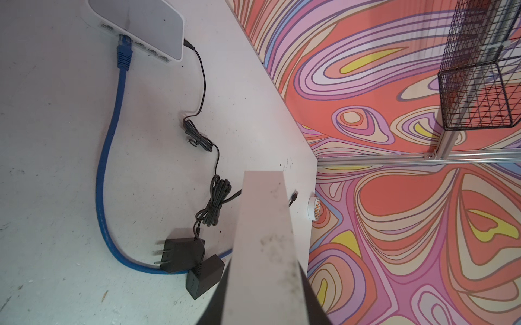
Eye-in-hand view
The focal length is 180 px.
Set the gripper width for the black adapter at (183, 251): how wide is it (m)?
Looks like 0.055 meters.
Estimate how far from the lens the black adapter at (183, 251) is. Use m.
Approximately 0.245 meters.
